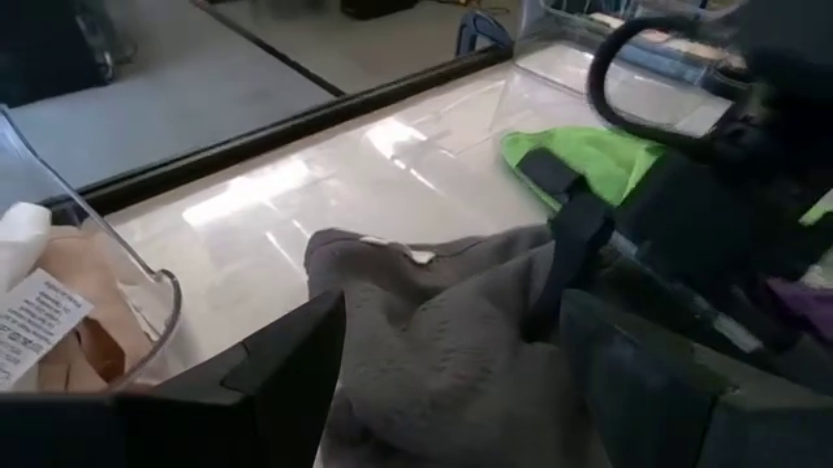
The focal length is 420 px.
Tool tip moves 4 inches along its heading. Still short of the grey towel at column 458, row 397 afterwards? no
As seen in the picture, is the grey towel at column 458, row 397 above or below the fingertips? below
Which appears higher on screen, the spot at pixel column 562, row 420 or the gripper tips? the gripper tips
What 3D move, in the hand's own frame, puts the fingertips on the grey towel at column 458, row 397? 0.3 inches to the right / 3.1 inches down / 2.4 inches forward
